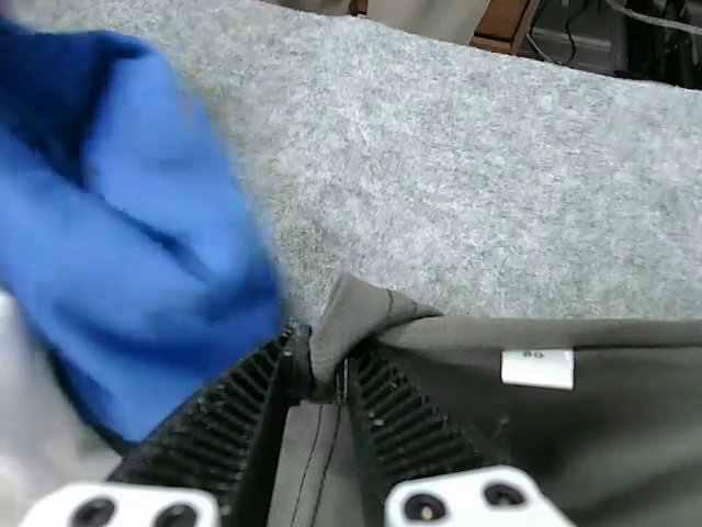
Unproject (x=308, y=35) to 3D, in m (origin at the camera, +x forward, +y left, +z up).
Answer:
(0.259, 0.015, 0.115)

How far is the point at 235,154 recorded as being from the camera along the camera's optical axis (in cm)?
23.1

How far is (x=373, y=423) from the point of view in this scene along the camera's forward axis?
9.4 cm

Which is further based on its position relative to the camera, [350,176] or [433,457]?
[350,176]

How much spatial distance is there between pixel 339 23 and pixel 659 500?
0.805ft

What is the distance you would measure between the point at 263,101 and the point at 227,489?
0.653 ft

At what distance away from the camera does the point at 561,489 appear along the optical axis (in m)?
0.157

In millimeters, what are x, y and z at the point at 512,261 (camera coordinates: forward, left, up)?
(201, -70, -2)

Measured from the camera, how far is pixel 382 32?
25.7cm

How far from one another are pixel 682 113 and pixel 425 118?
0.119 metres

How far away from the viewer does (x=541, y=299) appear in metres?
0.195

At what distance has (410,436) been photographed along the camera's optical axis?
0.090 metres

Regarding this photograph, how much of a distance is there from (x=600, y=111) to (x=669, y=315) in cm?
9.9

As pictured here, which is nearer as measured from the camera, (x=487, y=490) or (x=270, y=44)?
(x=487, y=490)

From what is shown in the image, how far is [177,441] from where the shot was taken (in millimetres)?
88

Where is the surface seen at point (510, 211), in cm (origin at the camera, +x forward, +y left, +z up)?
(21.1, -7.3, 2.0)

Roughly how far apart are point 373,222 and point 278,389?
0.114 m

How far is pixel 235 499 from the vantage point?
0.077 meters

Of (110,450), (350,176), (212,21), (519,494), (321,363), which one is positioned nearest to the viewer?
(519,494)

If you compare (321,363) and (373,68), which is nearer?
(321,363)

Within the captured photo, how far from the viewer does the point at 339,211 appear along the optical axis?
0.215 metres

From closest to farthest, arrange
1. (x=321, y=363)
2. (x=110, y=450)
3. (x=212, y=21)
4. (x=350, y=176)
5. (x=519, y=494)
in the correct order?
(x=519, y=494) < (x=321, y=363) < (x=110, y=450) < (x=350, y=176) < (x=212, y=21)

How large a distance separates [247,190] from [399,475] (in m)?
0.164
